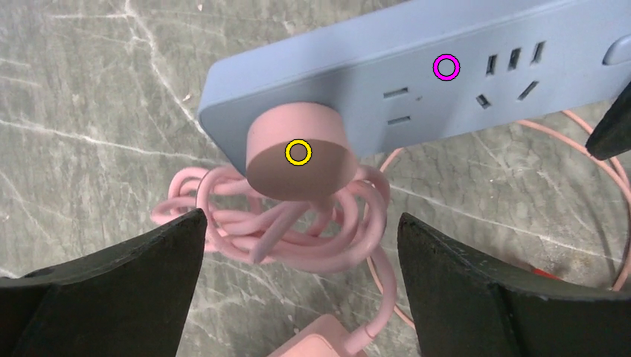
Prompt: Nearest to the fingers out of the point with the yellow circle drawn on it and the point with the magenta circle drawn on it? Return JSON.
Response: {"answer": "point with the yellow circle drawn on it"}

